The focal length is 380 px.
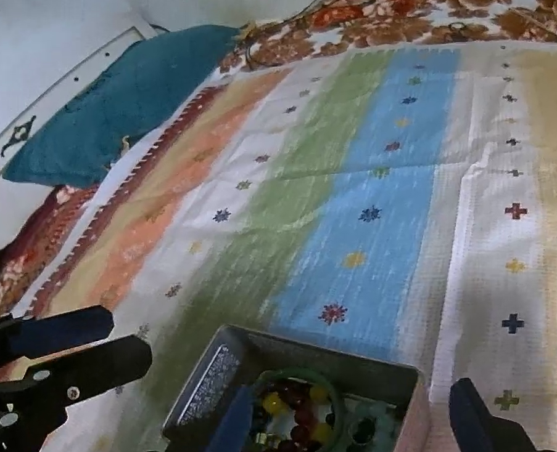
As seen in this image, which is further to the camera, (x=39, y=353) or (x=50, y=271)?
(x=50, y=271)

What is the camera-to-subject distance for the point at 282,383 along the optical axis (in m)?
0.265

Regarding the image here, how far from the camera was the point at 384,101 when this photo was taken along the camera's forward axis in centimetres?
51.9

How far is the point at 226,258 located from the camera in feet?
1.313

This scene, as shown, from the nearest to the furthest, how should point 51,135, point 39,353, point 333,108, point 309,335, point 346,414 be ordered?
point 39,353
point 346,414
point 309,335
point 333,108
point 51,135

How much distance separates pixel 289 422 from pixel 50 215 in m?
0.785

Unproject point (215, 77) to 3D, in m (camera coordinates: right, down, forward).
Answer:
(-0.178, -0.395, 0.946)

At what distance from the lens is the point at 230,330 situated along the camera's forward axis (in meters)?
0.250

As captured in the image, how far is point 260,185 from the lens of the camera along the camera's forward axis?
0.484 meters

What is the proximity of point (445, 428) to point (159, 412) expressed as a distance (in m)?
0.232

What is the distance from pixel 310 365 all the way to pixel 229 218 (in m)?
0.255

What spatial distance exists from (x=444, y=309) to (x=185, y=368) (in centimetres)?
22.3

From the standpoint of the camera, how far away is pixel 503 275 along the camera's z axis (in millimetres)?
252

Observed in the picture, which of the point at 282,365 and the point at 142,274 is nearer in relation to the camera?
the point at 282,365

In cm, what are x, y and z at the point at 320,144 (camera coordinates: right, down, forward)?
(5.2, -11.0, 49.8)

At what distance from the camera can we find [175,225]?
0.494 metres

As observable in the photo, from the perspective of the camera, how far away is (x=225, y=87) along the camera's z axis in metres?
0.866

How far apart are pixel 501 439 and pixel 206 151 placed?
2.016 ft

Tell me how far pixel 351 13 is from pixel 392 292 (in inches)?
33.24

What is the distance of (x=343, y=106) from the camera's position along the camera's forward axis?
551 millimetres

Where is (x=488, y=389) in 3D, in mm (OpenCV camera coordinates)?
(133, 103, 199)

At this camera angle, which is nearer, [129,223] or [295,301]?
[295,301]

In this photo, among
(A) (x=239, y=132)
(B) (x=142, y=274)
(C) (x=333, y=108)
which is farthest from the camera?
(A) (x=239, y=132)
